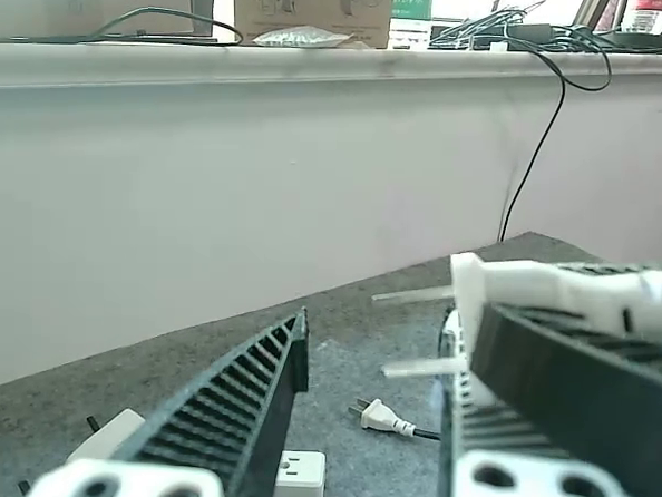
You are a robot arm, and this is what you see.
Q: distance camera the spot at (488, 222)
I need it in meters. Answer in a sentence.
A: The spot at (488, 222) has a depth from the camera of 0.720m.
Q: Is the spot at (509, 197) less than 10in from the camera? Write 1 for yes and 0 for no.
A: 0
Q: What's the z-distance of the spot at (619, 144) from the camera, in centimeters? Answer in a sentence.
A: The spot at (619, 144) is at a depth of 80.5cm.
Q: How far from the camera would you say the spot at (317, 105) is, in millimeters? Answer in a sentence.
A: In this image, the depth of the spot at (317, 105) is roughly 536mm.
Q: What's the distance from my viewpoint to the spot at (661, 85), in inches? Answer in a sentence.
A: In this image, the depth of the spot at (661, 85) is roughly 31.6in.
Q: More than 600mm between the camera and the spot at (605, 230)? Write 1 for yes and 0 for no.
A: 1
